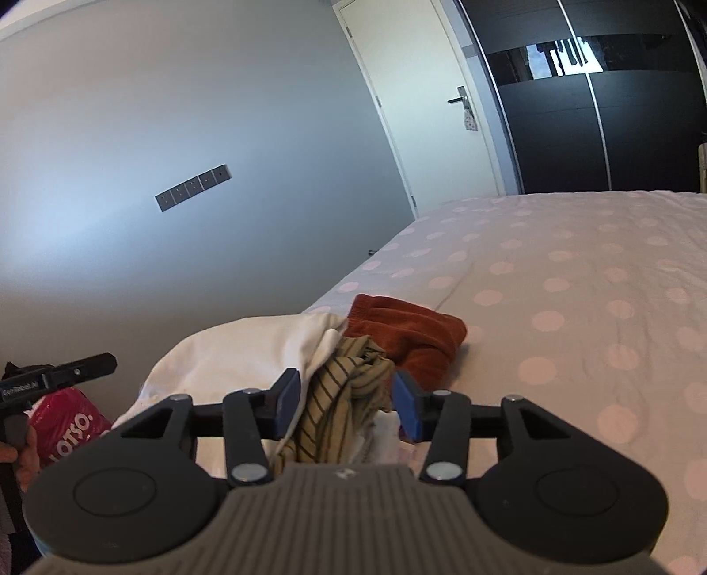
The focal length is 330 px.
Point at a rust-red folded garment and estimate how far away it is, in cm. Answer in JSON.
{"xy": [411, 336], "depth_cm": 55.0}
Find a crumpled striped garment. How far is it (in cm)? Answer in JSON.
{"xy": [349, 389], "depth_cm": 27.5}
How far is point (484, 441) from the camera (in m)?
0.44
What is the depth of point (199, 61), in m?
1.41
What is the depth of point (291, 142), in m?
1.94
